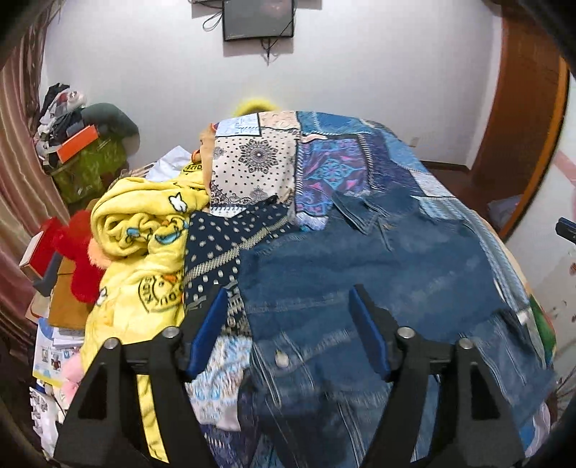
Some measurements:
How far into the scene is the navy dotted garment located at (223, 245), counting from the camera? about 37.5 centimeters
I want to know how far the yellow cartoon blanket located at (140, 237) is from the camera. about 34.2 centimeters
The point at (403, 99): more than 50 centimeters from the lens or not? (Y/N) Y
Report the depth value at the patchwork bedspread located at (335, 161). about 56.0 centimeters
Is the blue denim jacket located at (377, 273) nearer the camera than the point at (336, 55) is? (Y/N) Y
How far does the camera sit from the point at (174, 266)? about 34.6 centimeters
what is distance of the point at (256, 252) to the camera about 34.9 centimeters
